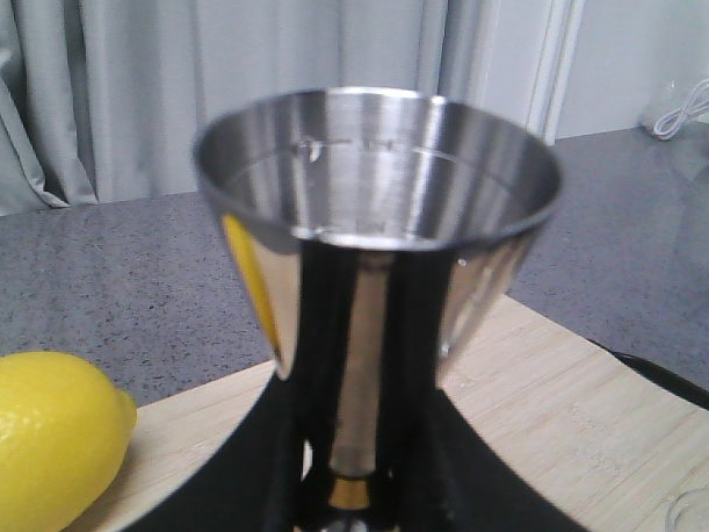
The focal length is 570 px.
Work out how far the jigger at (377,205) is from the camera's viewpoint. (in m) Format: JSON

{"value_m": 0.104}

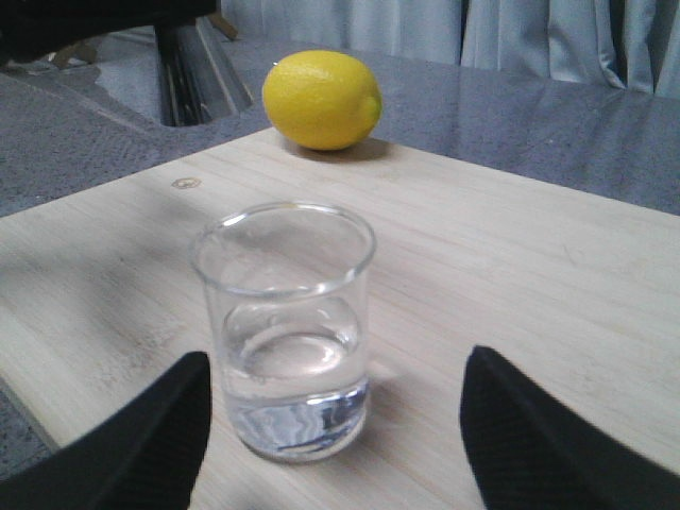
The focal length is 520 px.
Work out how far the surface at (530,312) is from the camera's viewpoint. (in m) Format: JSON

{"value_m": 0.204}

